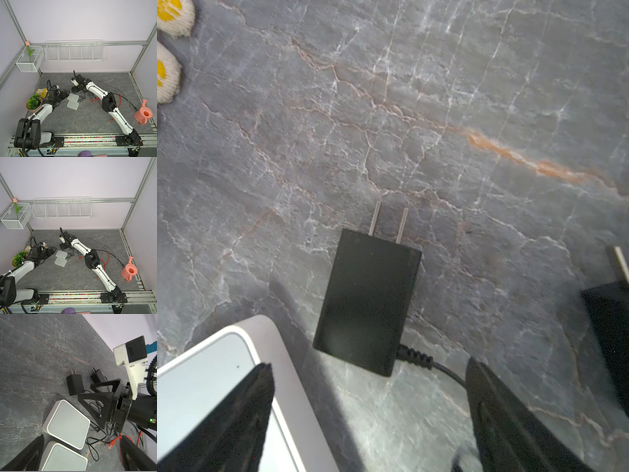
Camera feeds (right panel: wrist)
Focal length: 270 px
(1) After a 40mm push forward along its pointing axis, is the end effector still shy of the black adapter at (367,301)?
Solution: no
